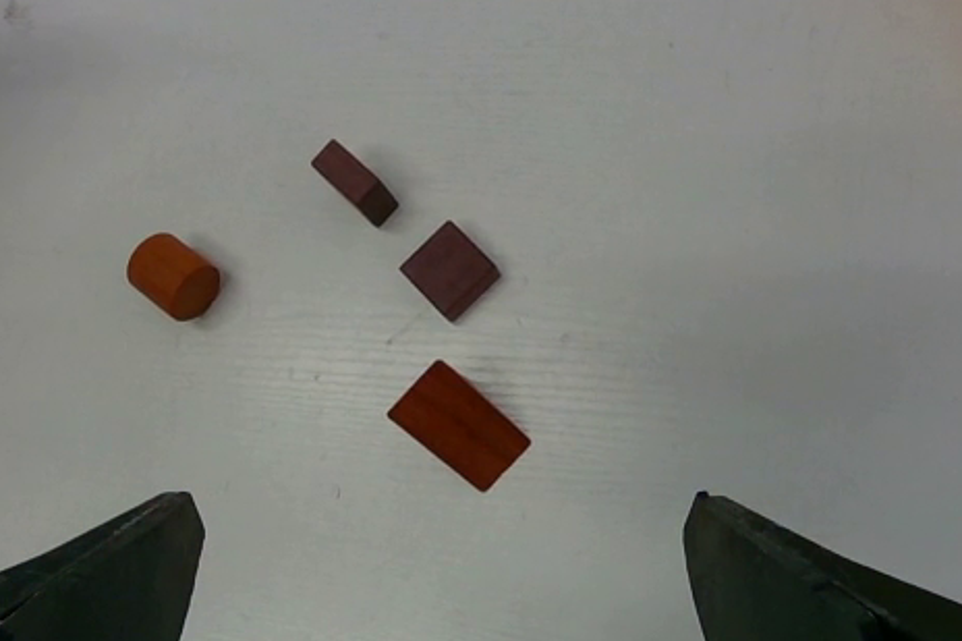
In this frame rotated by 180 degrees, is the orange cylinder at x=164, y=270 to the right or left of the small dark block at x=450, y=270?
Right
If the image were flipped vertically, which would be further left, the orange cylinder at x=164, y=270 or the small dark block at x=450, y=270?
The orange cylinder
